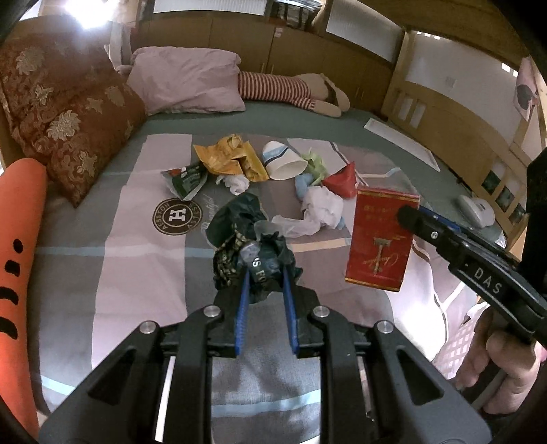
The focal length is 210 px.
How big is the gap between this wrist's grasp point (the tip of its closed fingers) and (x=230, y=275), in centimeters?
2.2

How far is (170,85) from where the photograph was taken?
0.596 m

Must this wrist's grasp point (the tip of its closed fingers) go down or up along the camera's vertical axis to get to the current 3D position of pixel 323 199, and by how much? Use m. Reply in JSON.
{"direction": "up", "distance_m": 0.068}

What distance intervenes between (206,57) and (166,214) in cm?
81.7

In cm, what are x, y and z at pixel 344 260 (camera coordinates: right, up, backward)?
(12.3, -6.2, -31.0)

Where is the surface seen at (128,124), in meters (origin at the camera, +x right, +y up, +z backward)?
(-0.350, 0.246, -0.415)

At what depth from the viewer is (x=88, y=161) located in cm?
28.8

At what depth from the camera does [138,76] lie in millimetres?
531

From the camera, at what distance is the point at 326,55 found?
106.1 cm

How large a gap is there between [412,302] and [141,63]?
1.072 meters

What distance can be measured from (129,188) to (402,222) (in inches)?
16.47

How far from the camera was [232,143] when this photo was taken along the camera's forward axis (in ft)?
1.253

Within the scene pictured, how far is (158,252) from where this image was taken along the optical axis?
260 millimetres

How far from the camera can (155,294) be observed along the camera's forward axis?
0.713 feet

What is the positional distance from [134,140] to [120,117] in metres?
0.096

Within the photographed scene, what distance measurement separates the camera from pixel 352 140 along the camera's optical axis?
0.745 m

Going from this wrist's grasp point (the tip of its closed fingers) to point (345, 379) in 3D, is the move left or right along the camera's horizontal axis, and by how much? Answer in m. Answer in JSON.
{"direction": "right", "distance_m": 0.024}

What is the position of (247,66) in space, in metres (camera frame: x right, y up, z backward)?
(-0.113, 0.947, -1.039)

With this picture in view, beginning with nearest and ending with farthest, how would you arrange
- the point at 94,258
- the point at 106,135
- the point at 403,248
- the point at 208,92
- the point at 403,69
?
the point at 403,248, the point at 94,258, the point at 106,135, the point at 208,92, the point at 403,69

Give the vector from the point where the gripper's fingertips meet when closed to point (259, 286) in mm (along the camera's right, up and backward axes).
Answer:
(-3, -5, 7)

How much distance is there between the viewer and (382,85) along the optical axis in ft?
4.167

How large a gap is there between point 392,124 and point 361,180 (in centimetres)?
126.6

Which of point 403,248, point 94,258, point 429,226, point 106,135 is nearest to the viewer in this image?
point 429,226

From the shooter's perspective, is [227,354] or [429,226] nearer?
[227,354]

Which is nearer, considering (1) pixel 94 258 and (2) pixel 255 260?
(2) pixel 255 260

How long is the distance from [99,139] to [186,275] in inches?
13.64

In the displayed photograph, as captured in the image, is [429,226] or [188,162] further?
[188,162]
